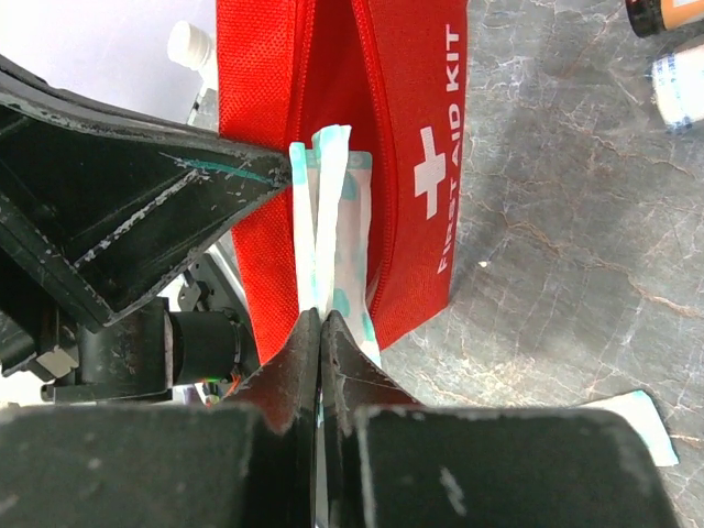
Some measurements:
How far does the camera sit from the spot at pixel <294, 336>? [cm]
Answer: 11.7 cm
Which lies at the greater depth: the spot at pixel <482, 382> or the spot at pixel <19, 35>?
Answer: The spot at pixel <19, 35>
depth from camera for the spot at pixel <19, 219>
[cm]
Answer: 11.8 cm
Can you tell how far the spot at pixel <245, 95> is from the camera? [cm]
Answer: 15.6 cm
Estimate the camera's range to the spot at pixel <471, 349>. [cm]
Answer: 28.0 cm
